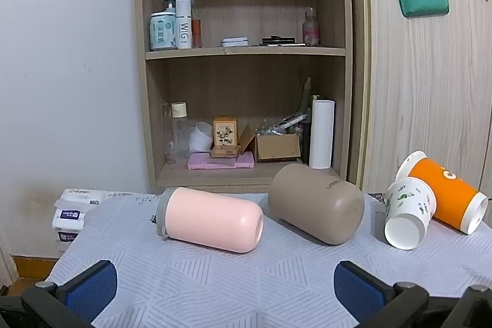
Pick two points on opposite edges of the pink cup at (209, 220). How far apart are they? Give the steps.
Real size: about 5.9 cm
Endpoints: (204, 245), (215, 194)
Size in the image = sqrt((215 - 204)^2 + (245 - 194)^2) = 52 px
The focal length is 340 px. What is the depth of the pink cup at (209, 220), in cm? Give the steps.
Depth = focal length * real size / size in the image = 340 * 5.9 / 52 = 38.6 cm
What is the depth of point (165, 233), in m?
0.40
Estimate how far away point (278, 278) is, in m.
0.34
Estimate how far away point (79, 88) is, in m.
1.10
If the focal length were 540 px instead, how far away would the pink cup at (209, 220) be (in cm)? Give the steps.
Depth = focal length * real size / size in the image = 540 * 5.9 / 52 = 61.3 cm
